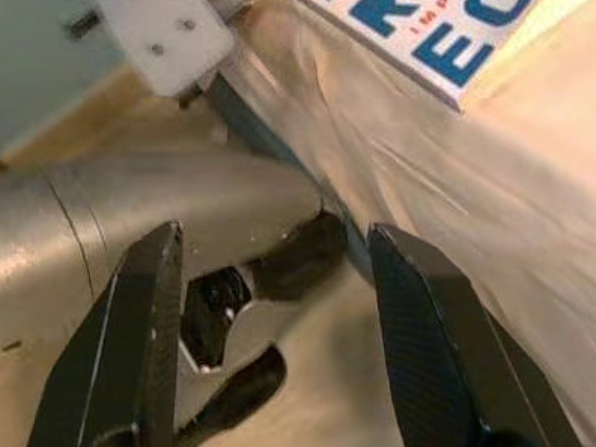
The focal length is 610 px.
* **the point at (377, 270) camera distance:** 11.2 centimeters
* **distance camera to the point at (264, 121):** 55.9 centimeters
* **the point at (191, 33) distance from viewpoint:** 25.1 centimeters
